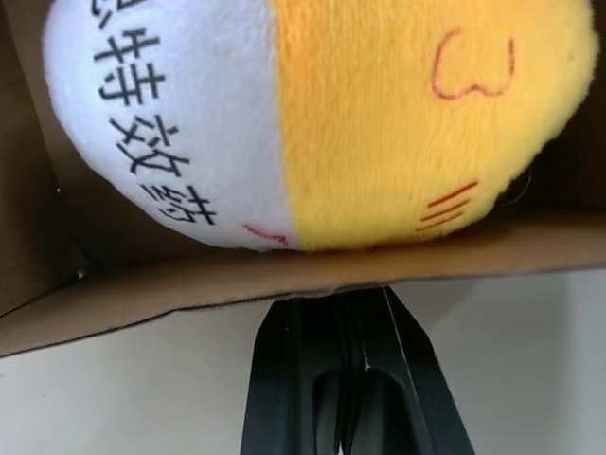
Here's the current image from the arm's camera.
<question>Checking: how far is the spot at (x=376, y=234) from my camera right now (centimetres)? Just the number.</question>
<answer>6.6</answer>
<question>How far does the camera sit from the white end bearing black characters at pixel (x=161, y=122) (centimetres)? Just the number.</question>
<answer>5.9</answer>
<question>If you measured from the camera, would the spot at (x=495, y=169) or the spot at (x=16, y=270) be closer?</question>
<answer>spot at (x=495, y=169)</answer>
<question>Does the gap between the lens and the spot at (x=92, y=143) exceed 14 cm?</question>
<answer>No</answer>
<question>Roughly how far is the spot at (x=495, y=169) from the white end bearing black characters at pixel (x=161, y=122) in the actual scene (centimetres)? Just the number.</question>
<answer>5.6</answer>
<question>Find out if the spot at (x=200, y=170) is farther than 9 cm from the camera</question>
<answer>No</answer>
